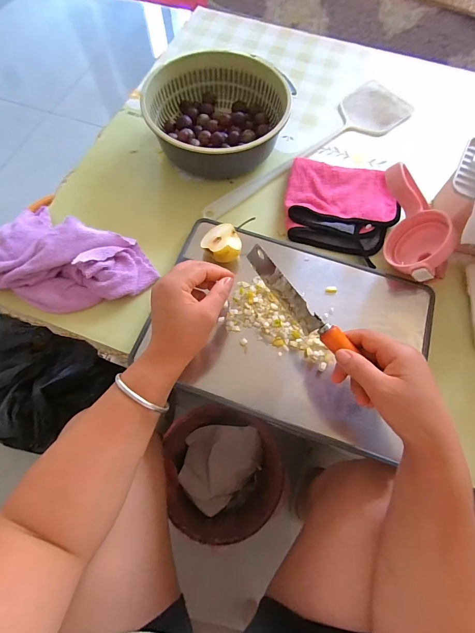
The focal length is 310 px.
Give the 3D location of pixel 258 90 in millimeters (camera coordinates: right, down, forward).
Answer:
(36, -384, 530)

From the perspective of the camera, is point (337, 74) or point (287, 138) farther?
point (337, 74)

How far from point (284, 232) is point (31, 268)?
1.144 ft

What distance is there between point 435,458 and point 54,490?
13.36 inches

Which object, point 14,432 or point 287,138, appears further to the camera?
point 14,432

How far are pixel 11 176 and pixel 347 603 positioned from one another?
1577 millimetres

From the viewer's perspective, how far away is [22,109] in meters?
1.271

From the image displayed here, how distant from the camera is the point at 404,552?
28.7 cm

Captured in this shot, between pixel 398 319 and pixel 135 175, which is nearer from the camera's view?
pixel 398 319

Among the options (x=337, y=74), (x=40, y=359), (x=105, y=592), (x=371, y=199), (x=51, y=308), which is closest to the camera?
(x=105, y=592)

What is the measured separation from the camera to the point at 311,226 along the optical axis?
468 mm

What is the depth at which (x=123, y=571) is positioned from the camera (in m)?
0.349

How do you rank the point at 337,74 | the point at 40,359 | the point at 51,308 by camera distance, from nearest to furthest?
the point at 51,308
the point at 337,74
the point at 40,359

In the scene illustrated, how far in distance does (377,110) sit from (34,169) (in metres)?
1.316

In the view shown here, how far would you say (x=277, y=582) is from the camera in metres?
0.425

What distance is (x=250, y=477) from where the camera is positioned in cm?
62.7

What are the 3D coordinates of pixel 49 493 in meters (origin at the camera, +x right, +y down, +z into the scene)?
(-0.171, 0.161, 0.286)

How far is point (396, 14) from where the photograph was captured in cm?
87.7

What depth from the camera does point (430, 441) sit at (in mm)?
266

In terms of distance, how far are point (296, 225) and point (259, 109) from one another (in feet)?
0.788

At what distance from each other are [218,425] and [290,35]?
84.0 cm

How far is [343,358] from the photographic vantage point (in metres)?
0.306

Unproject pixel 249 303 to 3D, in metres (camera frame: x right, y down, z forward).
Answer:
(0.015, -0.017, 0.410)
